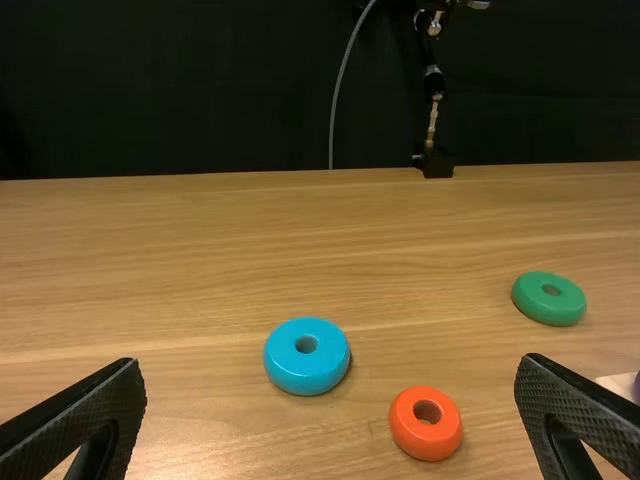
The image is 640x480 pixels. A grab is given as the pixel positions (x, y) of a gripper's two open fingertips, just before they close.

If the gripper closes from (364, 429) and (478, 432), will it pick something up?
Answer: Yes

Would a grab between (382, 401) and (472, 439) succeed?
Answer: Yes

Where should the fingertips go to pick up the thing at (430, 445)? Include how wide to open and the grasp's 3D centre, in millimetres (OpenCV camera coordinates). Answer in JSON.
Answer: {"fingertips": [[372, 410], [478, 453]], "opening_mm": 65, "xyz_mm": [60, 118, 237]}

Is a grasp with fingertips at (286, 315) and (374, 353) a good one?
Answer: No

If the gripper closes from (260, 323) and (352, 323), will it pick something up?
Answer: No

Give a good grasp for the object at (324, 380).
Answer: [[250, 361], [363, 361]]

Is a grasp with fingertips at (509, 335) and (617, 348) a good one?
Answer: No

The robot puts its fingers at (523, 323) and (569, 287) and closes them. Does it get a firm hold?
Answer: Yes

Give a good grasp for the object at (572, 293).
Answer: [[500, 286], [596, 323]]

